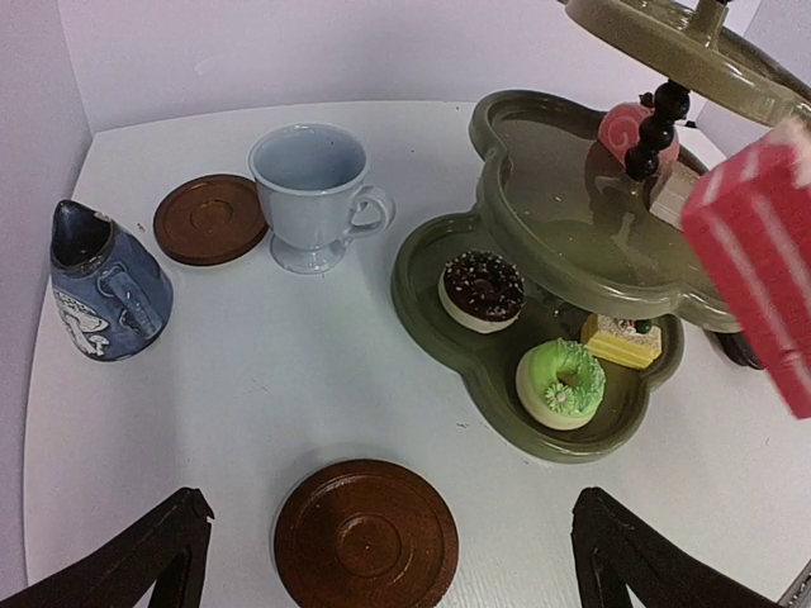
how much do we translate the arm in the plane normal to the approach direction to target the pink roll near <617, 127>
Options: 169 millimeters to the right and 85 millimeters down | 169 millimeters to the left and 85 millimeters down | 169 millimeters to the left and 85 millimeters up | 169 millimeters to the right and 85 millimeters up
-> 169 millimeters to the right and 85 millimeters up
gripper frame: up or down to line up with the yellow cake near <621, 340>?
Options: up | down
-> down
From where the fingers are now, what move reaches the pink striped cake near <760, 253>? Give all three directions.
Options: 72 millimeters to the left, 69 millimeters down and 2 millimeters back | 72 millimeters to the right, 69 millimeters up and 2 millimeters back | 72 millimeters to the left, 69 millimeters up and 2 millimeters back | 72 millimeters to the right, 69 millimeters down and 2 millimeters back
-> 72 millimeters to the right, 69 millimeters up and 2 millimeters back
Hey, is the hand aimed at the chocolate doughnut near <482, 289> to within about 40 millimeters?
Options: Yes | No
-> No
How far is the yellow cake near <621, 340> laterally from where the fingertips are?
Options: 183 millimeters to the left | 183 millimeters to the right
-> 183 millimeters to the right
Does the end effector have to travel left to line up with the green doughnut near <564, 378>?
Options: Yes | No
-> No
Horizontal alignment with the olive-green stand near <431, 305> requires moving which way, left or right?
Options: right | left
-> right
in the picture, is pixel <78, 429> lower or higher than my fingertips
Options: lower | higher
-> higher
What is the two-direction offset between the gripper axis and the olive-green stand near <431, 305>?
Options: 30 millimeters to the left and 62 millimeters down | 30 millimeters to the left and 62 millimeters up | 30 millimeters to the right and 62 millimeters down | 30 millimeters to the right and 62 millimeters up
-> 30 millimeters to the right and 62 millimeters down
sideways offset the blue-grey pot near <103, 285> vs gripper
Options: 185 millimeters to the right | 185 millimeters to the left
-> 185 millimeters to the left
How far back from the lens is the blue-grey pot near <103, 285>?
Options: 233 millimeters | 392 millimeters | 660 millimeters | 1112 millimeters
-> 233 millimeters
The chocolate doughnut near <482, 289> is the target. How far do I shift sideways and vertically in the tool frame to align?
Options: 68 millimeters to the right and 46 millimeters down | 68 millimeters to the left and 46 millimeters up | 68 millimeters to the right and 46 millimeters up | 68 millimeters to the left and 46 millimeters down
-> 68 millimeters to the right and 46 millimeters down
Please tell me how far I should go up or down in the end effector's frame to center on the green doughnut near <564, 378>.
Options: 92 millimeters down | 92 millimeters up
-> 92 millimeters down
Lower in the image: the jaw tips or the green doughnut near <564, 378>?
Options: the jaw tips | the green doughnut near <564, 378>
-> the jaw tips
